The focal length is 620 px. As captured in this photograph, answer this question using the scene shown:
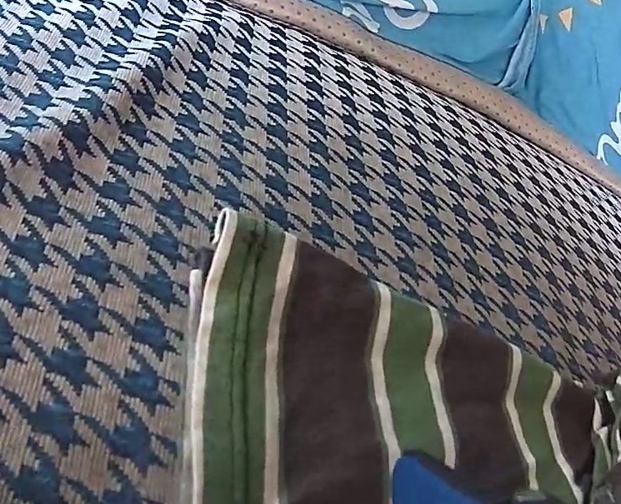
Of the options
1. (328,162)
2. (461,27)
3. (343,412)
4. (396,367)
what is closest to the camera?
(343,412)

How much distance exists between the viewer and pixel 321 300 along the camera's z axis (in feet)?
0.81

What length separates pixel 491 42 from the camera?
52.3 cm

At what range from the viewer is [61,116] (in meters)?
0.25

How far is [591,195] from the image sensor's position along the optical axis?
21.27 inches

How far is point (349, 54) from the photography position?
18.56 inches

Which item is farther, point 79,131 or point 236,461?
point 79,131

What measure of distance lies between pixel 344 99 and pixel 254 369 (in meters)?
0.24

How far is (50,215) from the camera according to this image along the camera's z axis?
0.22 metres

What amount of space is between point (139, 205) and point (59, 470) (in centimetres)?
12.4

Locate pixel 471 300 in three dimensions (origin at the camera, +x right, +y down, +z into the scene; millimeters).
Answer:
(88, 25, 331)

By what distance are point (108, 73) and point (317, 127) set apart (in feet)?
0.42

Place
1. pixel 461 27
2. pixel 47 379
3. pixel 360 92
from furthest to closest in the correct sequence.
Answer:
pixel 461 27, pixel 360 92, pixel 47 379

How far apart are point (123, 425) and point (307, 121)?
23.1 cm

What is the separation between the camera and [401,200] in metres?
0.35

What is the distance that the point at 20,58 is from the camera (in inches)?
10.86

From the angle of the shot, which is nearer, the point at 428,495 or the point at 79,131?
the point at 428,495

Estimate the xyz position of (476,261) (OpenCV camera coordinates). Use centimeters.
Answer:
(9.8, 0.4, 35.8)

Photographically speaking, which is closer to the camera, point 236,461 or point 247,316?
point 236,461

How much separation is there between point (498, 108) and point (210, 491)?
17.87 inches

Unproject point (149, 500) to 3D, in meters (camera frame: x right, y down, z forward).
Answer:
(-0.045, 0.072, 0.165)

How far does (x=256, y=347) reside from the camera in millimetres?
216

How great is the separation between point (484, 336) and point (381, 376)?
68 millimetres
